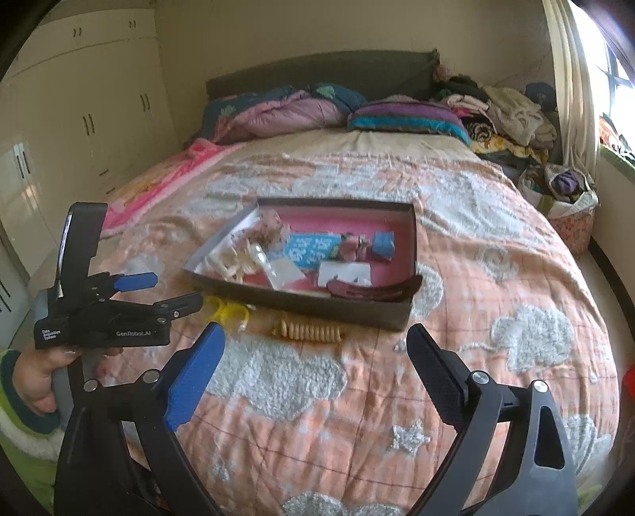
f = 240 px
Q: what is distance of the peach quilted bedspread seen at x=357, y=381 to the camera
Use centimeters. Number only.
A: 20.9
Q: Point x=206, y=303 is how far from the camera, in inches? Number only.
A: 11.4
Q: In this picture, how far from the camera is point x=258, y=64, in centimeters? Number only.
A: 174.8
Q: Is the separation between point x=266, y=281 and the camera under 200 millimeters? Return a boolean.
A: False
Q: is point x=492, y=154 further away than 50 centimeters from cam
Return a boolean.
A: True
